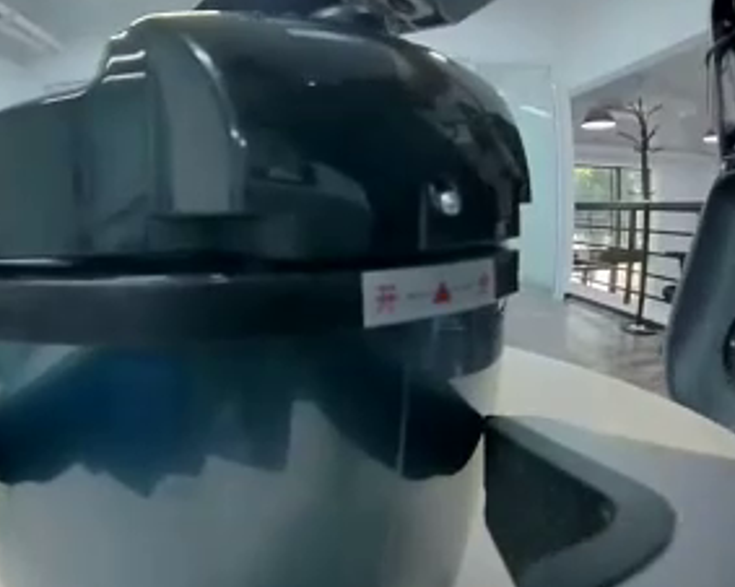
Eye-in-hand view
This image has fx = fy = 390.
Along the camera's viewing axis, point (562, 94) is 3989mm out.
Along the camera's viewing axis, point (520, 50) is 3775mm out.
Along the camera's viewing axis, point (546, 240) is 4423mm out.
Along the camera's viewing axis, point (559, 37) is 3800mm out.
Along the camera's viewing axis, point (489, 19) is 3622mm out.
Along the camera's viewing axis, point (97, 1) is 2774mm out.
